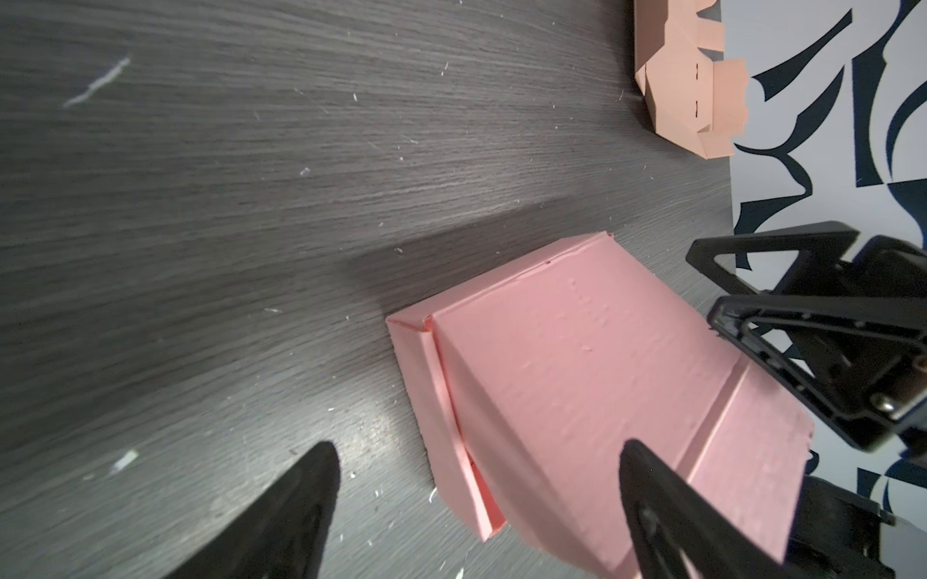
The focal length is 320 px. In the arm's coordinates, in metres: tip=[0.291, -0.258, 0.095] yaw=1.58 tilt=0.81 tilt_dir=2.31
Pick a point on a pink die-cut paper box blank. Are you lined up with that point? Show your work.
Pink die-cut paper box blank: pixel (558, 358)
Spot straight below the gripper: (367, 393)
Gap right in the picture ≈ 0.055 m
Gap up in the picture ≈ 0.019 m
Picture right, in the arm's axes = (cos(yaw), sin(yaw)) = (cos(1.58), sin(1.58)) = (-0.009, 1.000)
Picture up, in the arm's axes = (-sin(yaw), cos(yaw)) = (-1.000, -0.009)
Move = gap right * picture right + gap up * picture up = 0.055 * (-0.009, 1.000) + 0.019 * (-1.000, -0.009) = (-0.019, 0.055) m
Target = tip + move = (0.291, -0.258) + (-0.019, 0.055) = (0.272, -0.203) m
Distance to move = sqrt((-0.019)^2 + 0.055^2) = 0.058 m
Lined up (within 0.02 m)? 0.058 >= 0.02, so no
